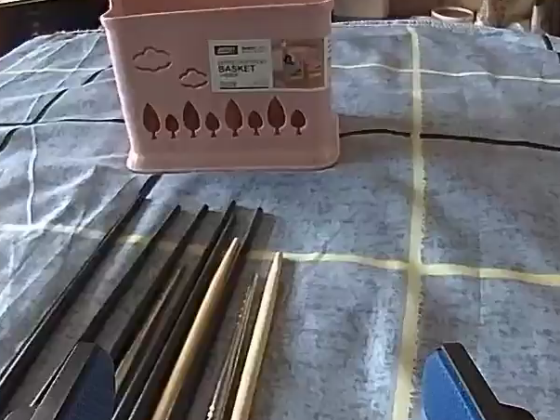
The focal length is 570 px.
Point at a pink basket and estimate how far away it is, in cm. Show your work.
Location: (219, 36)
Endpoints: (112, 62), (329, 53)
Size in the image = sqrt((329 - 112)^2 + (62 - 53)^2) = 217 px
Real size ≈ 14.0 cm
Depth = focal length * real size / size in the image = 570 * 14.0 / 217 = 36.8 cm
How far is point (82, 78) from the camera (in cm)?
58.2
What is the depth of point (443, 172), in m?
0.348
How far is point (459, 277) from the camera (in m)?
0.264
